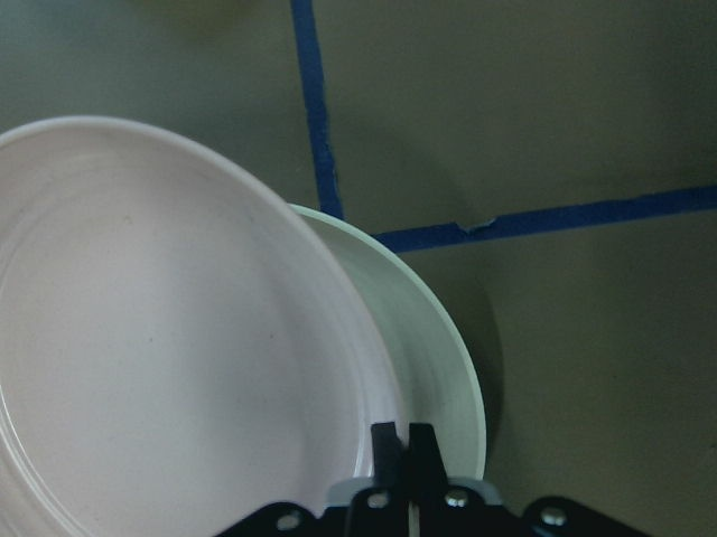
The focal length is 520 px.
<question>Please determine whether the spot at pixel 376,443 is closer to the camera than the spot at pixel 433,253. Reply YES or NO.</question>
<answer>YES.</answer>
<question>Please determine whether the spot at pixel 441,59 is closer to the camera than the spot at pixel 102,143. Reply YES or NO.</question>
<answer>NO.</answer>
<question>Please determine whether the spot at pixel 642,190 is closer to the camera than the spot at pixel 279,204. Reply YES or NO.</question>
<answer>NO.</answer>
